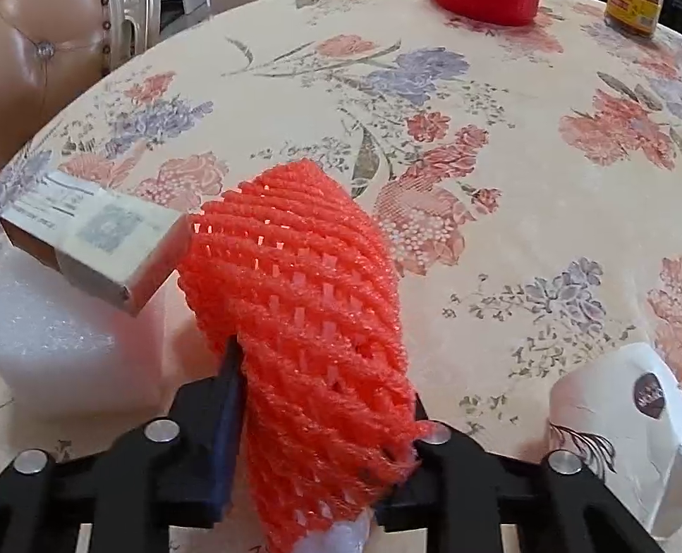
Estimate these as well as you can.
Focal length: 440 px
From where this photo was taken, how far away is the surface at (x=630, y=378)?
0.112 metres

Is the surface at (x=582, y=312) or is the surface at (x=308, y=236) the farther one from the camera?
The surface at (x=582, y=312)

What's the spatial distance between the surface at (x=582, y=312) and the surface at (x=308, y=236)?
0.146 metres

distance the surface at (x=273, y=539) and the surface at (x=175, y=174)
0.206 metres

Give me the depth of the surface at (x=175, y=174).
0.236 metres

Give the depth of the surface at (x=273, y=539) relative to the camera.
0.095 metres

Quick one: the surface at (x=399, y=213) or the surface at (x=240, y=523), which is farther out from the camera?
The surface at (x=399, y=213)

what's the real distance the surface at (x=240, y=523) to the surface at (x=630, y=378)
0.135 metres

